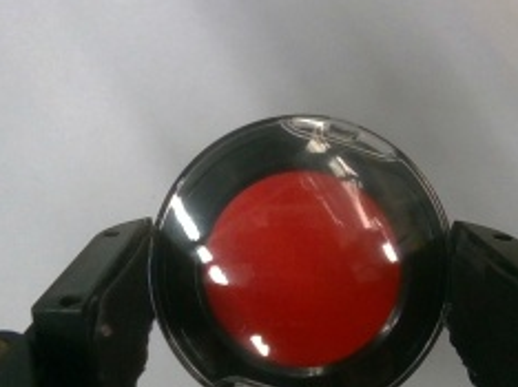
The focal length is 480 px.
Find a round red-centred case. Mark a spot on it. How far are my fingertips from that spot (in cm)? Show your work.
Where the fingertips would meet: at (289, 266), depth ≈ 11.2 cm
Round red-centred case: at (299, 266), depth ≈ 8.4 cm
Forward = object depth - fingertip depth = 8.4 - 11.2 = -2.8 cm
Right of the fingertips ≈ 0.0 cm
Down from the fingertips ≈ -0.2 cm
Straight-line distance = √(forward² + right² + down²) = √((-2.8)² + 0.0² + (-0.2)²) = 2.8 cm
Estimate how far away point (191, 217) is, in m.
0.09
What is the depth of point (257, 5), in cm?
18.2
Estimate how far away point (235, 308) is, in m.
0.09
